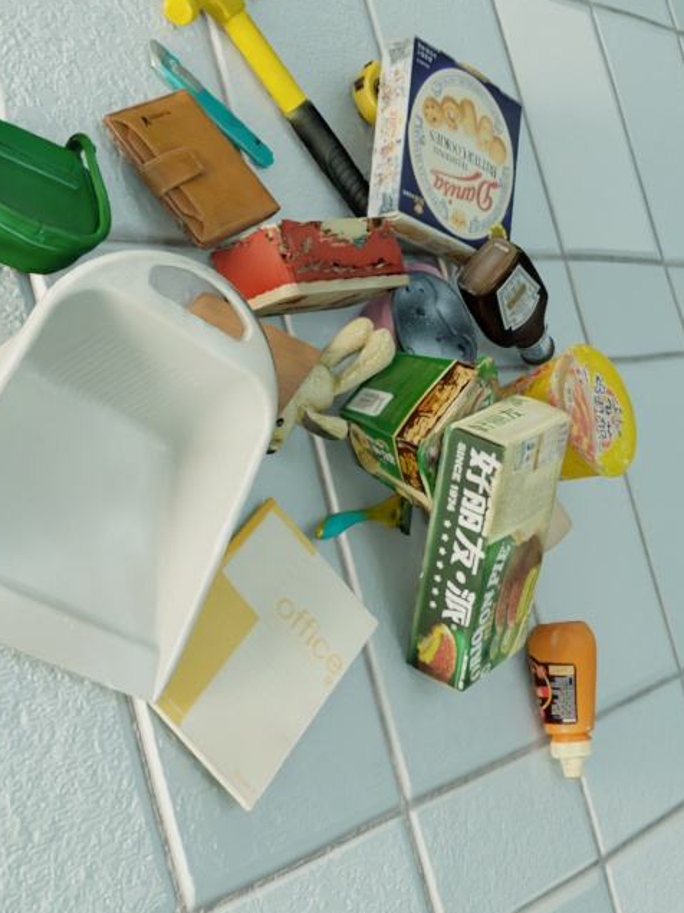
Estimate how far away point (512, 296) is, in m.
1.33
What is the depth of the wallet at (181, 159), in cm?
108.2
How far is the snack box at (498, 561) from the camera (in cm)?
114.1
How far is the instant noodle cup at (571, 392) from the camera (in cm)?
134.2
